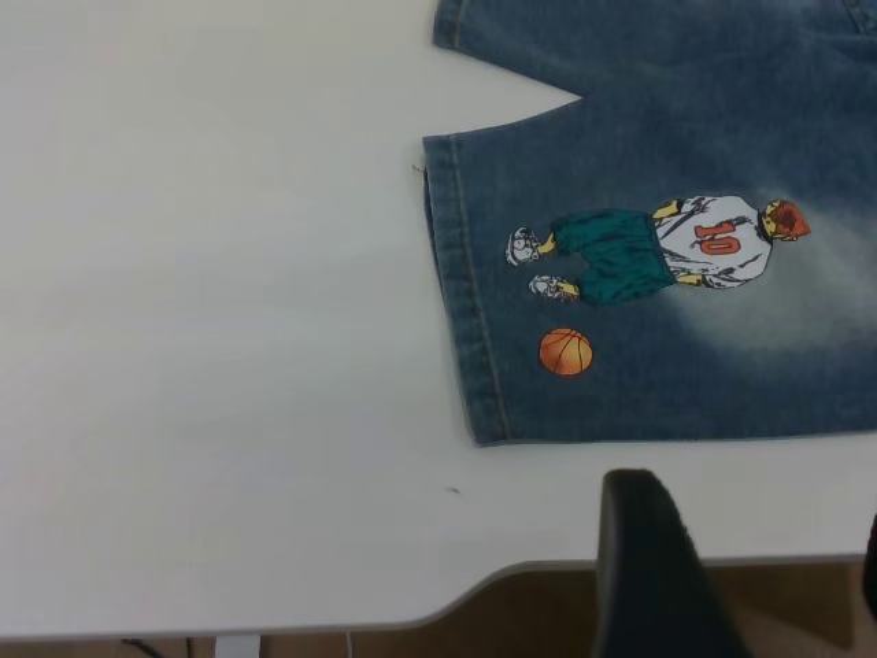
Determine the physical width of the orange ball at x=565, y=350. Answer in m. 0.025
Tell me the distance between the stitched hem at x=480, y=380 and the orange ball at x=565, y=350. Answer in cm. 4.4
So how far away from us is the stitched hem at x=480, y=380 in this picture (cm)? 40.0
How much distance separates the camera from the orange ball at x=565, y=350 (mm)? 404
